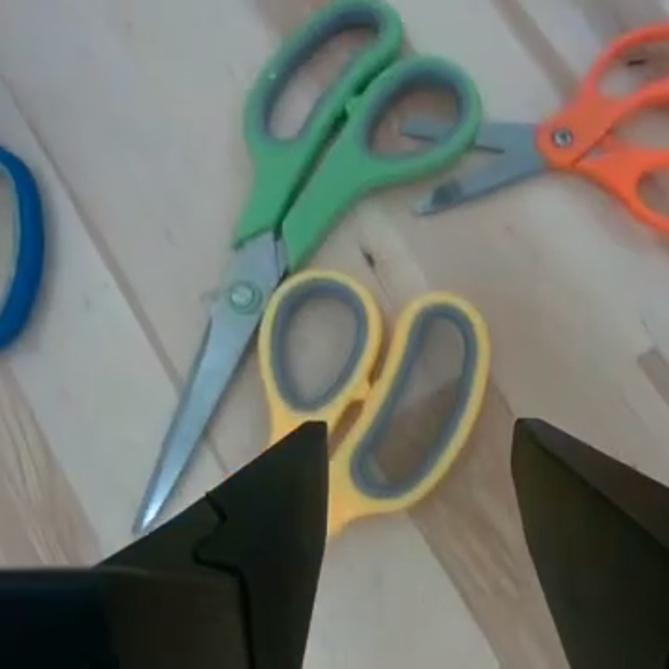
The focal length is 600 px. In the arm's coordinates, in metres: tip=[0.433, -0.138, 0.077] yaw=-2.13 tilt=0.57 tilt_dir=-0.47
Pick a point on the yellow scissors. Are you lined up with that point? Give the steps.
Yellow scissors: pixel (372, 402)
Where the gripper would land: (424, 459)
Error right in the picture ≈ -0.017 m
Error up in the picture ≈ 0.018 m
Picture right, in the arm's axes = (cos(yaw), sin(yaw)) = (cos(-2.13), sin(-2.13)) = (-0.531, -0.848)
Picture up, in the arm's axes = (-sin(yaw), cos(yaw)) = (0.848, -0.531)
Move = error right × picture right + error up × picture up = -0.017 × (-0.531, -0.848) + 0.018 × (0.848, -0.531) = (0.024, 0.005) m
Goal = tip + move = (0.433, -0.138) + (0.024, 0.005) = (0.457, -0.133) m
Length of the move = √(0.024² + 0.005²) = 0.025 m
Lined up (within 0.02 m)? 0.025 ≥ 0.02, so no
